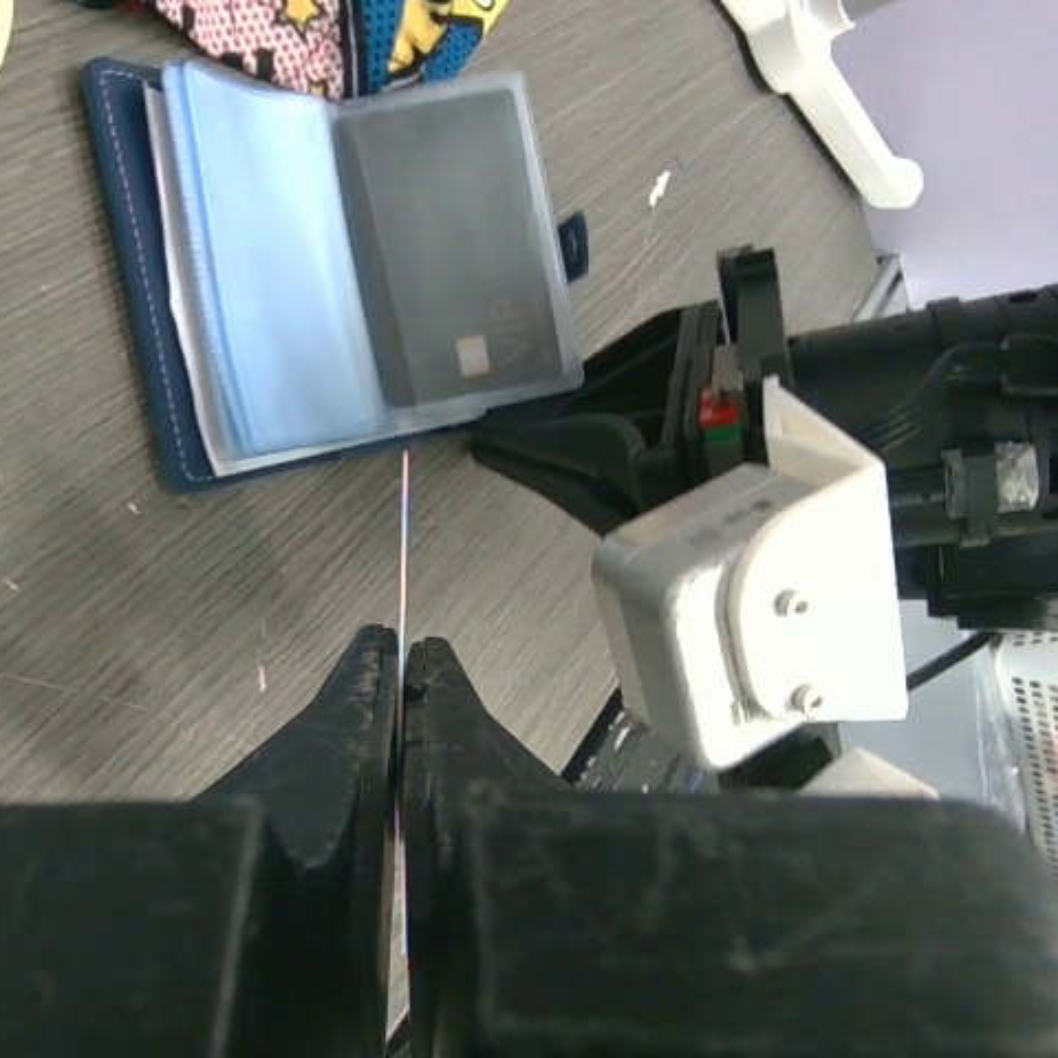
Question: Test: the thin dark credit card @ (455, 252) width greater than 10 centimeters? Reply YES or NO.
Answer: NO.

Question: how long is the thin dark credit card @ (455, 252)
A rough figure will do.
Answer: I'd guess 9 centimeters.

